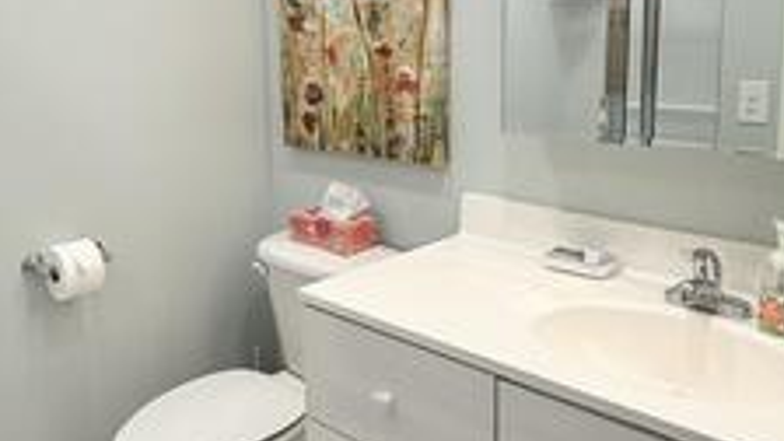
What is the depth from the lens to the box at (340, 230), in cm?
208.2
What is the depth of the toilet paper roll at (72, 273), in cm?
186.5
